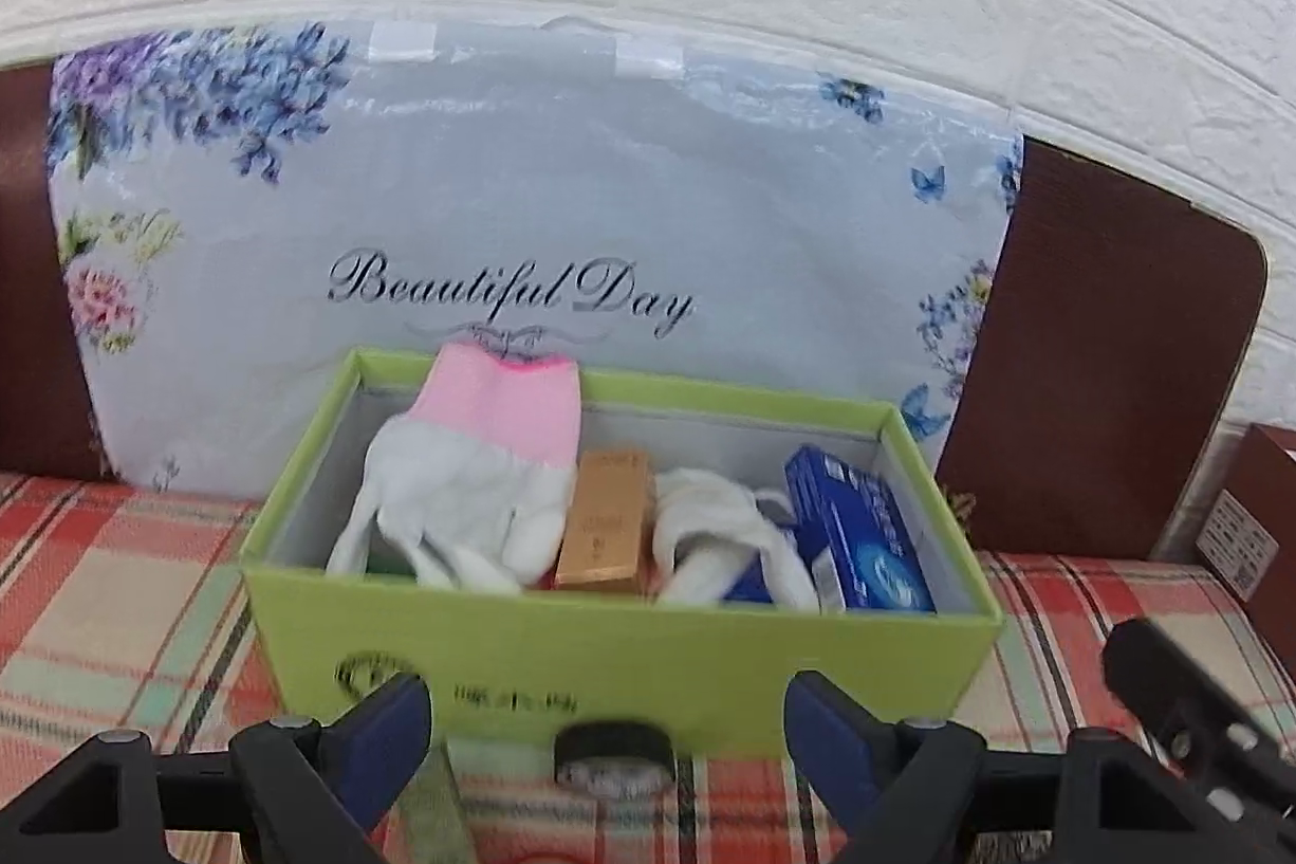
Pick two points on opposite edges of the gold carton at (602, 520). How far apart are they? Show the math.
Physical span ≈ 3.6 cm
Edge pixels: (567, 517), (653, 525)
Span in the image = sqrt((653 - 567)^2 + (525 - 517)^2) = 86 px
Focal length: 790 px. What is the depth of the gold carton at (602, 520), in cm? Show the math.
Depth = focal length * physical span / span in the image = 790 * 3.6 / 86 = 33.1 cm
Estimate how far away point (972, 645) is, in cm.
27.1
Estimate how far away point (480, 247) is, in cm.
34.8
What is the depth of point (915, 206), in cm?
33.7
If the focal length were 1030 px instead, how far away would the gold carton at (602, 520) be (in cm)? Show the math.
Depth = focal length * physical span / span in the image = 1030 * 3.6 / 86 = 43.1 cm
